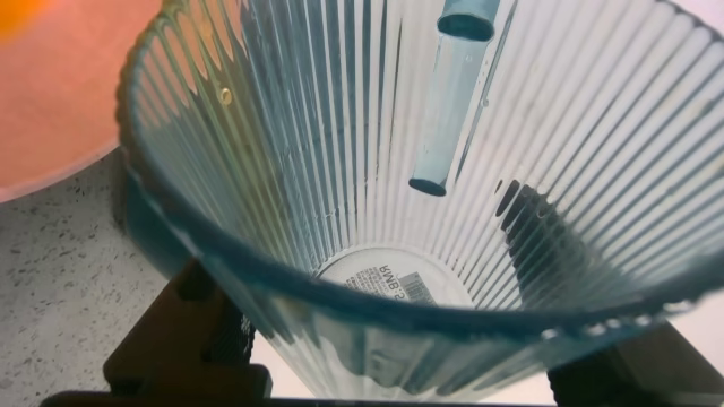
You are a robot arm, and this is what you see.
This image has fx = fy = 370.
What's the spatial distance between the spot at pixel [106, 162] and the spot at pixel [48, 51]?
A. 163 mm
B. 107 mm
B. 107 mm
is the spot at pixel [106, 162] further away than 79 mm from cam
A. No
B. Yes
B. Yes
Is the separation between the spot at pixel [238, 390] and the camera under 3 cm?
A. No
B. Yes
A. No
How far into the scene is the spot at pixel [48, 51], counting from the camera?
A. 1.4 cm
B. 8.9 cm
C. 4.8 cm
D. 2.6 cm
B. 8.9 cm
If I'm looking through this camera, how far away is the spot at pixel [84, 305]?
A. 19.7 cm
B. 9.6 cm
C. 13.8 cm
A. 19.7 cm
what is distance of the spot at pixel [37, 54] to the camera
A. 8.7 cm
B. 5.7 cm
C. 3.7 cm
A. 8.7 cm
